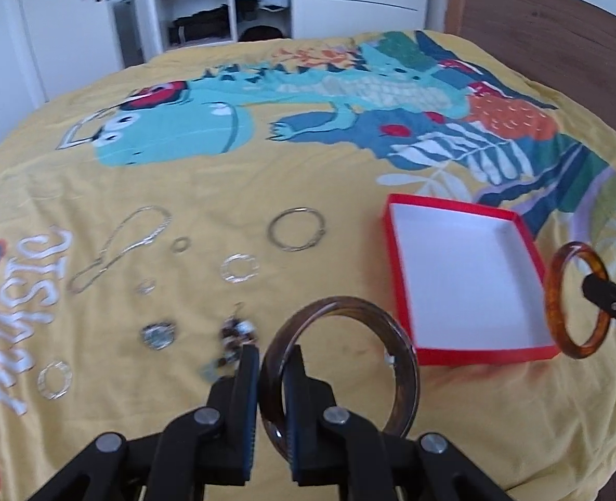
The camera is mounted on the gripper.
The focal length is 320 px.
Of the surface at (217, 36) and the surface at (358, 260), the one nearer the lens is the surface at (358, 260).
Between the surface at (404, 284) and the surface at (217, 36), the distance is 1640 millimetres.
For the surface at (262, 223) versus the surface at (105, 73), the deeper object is the surface at (105, 73).
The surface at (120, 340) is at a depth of 271 millimetres.
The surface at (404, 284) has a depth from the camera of 296 millimetres.
